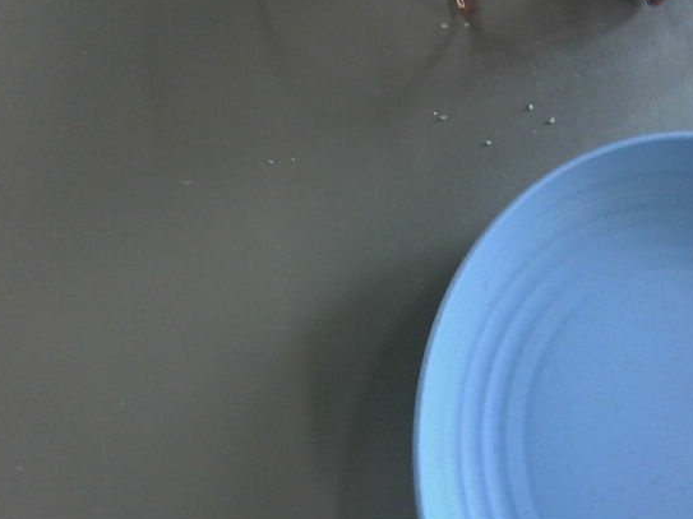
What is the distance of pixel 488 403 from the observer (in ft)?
0.676

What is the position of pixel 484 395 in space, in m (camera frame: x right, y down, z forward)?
(0.048, 0.047, 0.205)

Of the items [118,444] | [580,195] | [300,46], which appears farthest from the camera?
[300,46]

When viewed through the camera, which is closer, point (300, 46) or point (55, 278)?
point (55, 278)

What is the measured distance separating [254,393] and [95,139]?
0.360ft

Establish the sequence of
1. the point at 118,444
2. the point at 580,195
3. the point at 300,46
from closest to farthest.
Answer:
the point at 118,444
the point at 580,195
the point at 300,46

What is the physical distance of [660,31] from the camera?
10.32 inches

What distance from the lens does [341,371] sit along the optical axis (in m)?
0.210

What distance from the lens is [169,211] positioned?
21.6cm

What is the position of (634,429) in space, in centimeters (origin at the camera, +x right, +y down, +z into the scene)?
(10.5, 6.2, 21.5)

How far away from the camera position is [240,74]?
233 mm

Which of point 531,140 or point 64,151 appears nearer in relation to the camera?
point 64,151

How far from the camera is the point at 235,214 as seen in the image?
21.9 centimetres

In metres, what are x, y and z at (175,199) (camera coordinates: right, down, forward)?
(-0.062, -0.022, 0.217)

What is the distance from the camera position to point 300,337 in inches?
8.30

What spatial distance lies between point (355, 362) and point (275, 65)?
120mm

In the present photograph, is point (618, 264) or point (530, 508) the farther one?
point (618, 264)

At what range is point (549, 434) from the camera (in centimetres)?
21.1

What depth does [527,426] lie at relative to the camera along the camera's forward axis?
0.691 ft

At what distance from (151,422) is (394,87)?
0.155 meters

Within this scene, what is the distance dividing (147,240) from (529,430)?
15.2 cm

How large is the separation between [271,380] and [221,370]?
0.057 ft

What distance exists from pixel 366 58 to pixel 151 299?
127 mm
